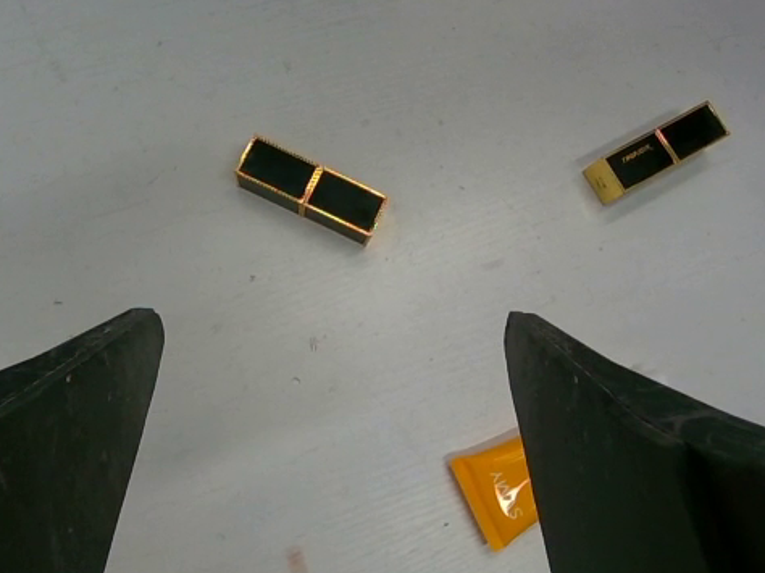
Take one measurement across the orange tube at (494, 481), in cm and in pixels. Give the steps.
Real span ≈ 4.2 cm
Endpoints: (484, 449), (513, 538)
Span in pixels = √((513 - 484)² + (538 - 449)²) = 94 px
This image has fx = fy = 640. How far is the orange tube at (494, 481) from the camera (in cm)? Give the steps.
Distance = focal length × real span / span in pixels = 640 × 4.2 / 94 = 28.6 cm
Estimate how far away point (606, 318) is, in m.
0.335
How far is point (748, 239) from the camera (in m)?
0.353
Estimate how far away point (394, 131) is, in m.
0.345
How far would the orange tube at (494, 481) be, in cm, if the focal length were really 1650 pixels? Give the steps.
Distance = focal length × real span / span in pixels = 1650 × 4.2 / 94 = 73.7 cm
